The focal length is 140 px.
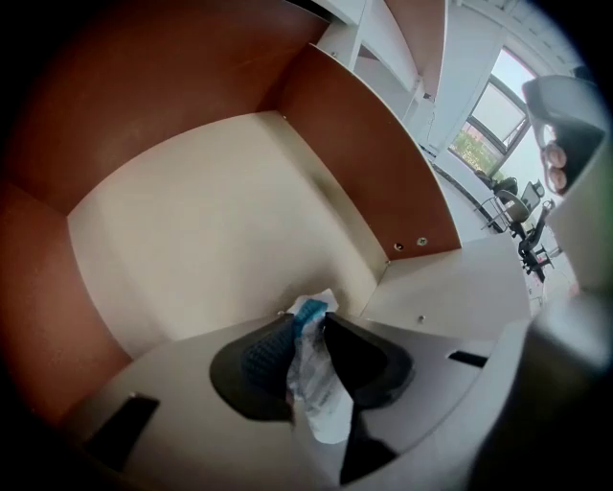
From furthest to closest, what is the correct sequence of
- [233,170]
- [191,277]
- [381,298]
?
1. [381,298]
2. [233,170]
3. [191,277]

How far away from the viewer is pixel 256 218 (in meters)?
0.11

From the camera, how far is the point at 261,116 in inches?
5.04

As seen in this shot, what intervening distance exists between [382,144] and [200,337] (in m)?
0.23

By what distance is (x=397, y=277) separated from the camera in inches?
5.80

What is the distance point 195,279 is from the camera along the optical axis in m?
0.08

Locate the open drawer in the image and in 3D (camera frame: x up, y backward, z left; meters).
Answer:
[220, 210], at (0.027, -0.098, 0.065)

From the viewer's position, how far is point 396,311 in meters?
0.12

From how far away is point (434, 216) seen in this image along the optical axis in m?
0.11

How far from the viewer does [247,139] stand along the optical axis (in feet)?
0.38

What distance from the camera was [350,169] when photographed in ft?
0.47

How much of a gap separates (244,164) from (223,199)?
0.129ft

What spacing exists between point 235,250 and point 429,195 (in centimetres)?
17.2

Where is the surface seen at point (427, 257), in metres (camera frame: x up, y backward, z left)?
(-0.013, -0.135, -0.135)

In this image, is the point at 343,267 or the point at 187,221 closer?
the point at 187,221

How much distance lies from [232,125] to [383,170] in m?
0.16

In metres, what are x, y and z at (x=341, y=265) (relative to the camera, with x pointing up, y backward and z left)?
(-0.019, -0.142, -0.034)

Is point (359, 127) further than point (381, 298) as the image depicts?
No
